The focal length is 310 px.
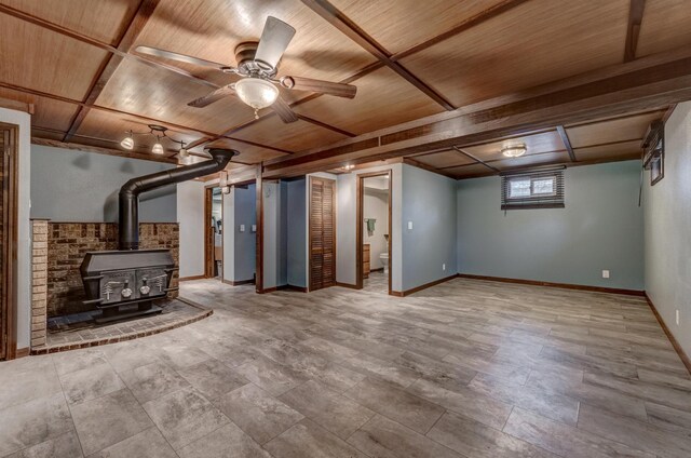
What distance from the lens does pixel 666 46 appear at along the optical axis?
199cm

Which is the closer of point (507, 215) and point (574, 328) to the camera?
point (574, 328)

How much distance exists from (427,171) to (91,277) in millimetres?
5375

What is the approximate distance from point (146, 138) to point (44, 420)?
3244 mm

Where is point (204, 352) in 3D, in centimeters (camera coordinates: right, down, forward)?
(-137, 120, 297)

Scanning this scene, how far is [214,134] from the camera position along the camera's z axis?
3828mm

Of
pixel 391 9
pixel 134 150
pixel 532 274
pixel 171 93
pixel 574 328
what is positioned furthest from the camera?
pixel 532 274

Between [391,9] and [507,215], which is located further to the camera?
[507,215]

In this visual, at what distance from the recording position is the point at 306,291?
566 centimetres

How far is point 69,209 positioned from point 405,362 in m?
4.73

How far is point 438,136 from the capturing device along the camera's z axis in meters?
3.17

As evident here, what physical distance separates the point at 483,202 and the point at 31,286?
24.0 feet

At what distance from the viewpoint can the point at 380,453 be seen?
65.6 inches

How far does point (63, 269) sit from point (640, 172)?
8.90 meters

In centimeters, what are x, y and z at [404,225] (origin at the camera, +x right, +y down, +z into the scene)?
(101, -7, 527)

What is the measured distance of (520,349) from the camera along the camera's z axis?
120 inches

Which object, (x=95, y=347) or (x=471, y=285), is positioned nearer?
(x=95, y=347)

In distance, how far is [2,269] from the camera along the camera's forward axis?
2807 millimetres

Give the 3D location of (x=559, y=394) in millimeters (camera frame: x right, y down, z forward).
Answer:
(1565, 1210, 2238)

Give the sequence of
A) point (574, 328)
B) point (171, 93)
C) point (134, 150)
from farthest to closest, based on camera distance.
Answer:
point (134, 150)
point (574, 328)
point (171, 93)

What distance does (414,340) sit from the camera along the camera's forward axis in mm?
3268

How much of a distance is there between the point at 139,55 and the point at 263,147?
7.61 ft

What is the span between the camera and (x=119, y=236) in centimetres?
412
